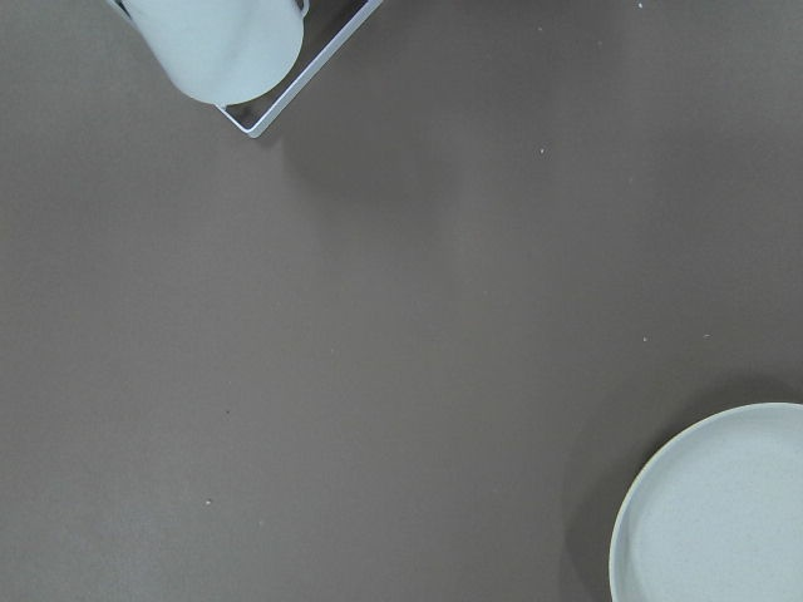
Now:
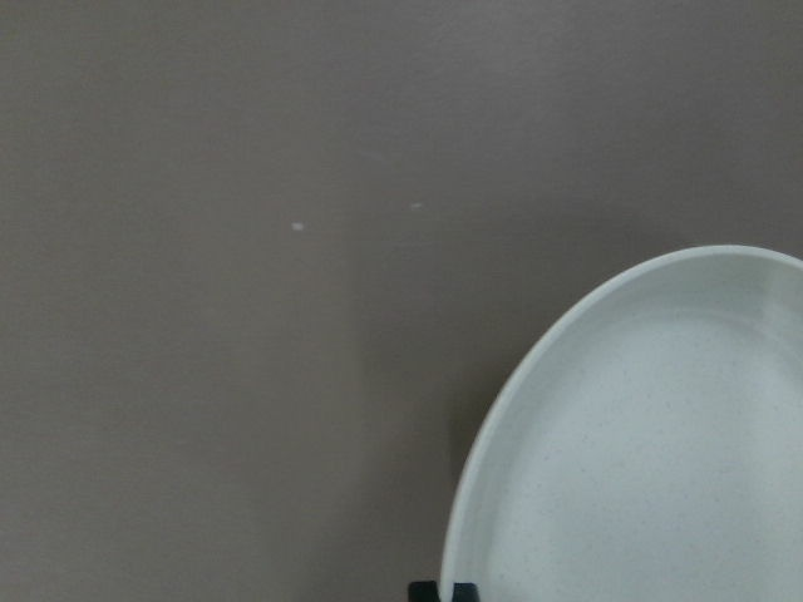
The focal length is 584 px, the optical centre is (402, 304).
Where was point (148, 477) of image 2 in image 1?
[542, 436]
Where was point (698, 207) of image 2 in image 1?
out of view
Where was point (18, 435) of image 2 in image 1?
[494, 408]
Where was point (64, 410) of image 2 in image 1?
[513, 401]
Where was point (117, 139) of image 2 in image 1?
[552, 289]
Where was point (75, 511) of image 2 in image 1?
[511, 444]
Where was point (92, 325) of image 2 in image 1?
[530, 367]
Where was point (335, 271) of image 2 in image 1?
[638, 359]
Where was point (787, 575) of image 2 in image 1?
out of view
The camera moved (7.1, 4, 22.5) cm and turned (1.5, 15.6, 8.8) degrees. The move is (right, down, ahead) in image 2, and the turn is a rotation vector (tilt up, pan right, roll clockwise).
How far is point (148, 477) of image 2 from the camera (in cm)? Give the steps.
In image 1: (542, 436)
Lens distortion: small
Corrected for the turn = (542, 436) rotated by (-1.5, -15.6, -8.8) degrees = (400, 437)
Disparity in x = 400 - 148 = 252 px
Pixels from centre = 400 - 402 = -2 px
Depth = (focal length · move right - pixels from centre · move ahead) / disparity = (584 · 7.1 - (-2) · 22.5) / 252 = (4146.4 - (-45)) / 252 = 4191.4 / 252 = 16.6 cm
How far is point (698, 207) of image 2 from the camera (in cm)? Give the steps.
In image 1: out of view, so can't triangulate
Depth ≈ 21.2 cm
